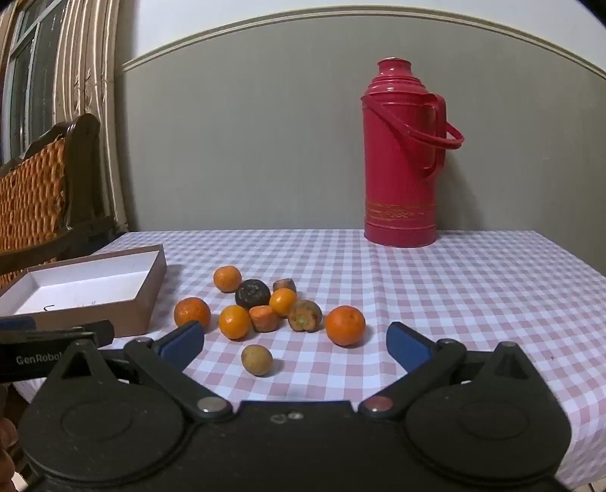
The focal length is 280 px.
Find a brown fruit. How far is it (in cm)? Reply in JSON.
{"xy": [306, 313], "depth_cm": 28.1}
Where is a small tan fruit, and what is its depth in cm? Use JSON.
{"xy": [257, 361], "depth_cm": 22.0}
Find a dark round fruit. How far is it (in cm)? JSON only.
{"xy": [253, 293], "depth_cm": 32.6}
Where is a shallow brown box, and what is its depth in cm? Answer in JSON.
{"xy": [116, 287], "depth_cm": 39.5}
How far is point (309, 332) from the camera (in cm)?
28.5
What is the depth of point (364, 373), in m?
0.221
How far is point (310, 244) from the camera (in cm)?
55.0
